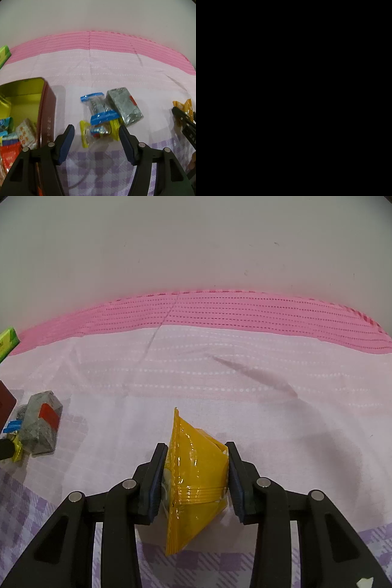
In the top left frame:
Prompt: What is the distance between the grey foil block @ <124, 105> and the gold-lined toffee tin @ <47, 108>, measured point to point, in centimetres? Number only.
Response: 11.1

